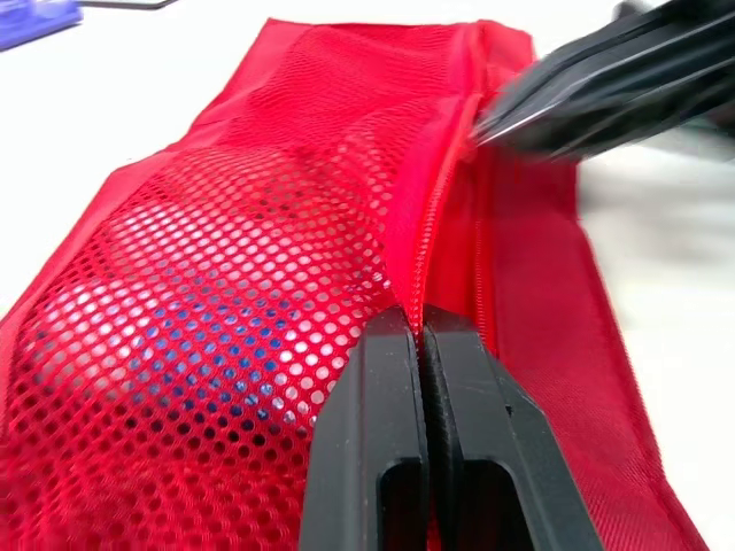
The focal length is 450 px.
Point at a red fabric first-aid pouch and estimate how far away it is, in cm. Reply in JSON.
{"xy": [175, 349], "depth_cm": 10.5}
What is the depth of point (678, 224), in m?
0.156
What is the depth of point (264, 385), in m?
0.098
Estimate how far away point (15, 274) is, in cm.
14.6
